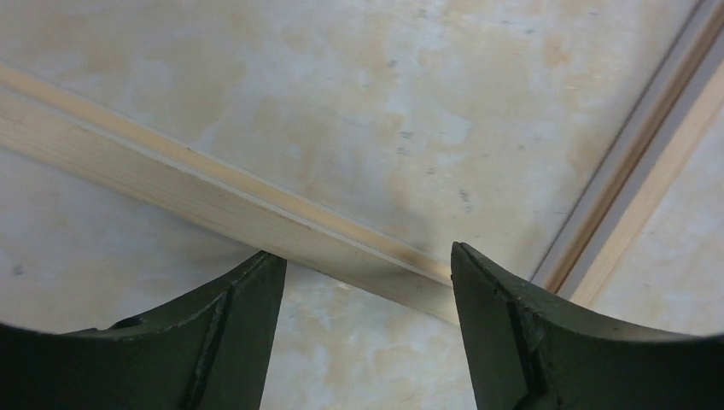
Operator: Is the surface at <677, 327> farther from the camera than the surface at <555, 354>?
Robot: Yes
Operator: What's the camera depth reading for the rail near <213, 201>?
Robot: Maybe 0.136 meters.
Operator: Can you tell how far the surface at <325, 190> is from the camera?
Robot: Around 0.151 meters.
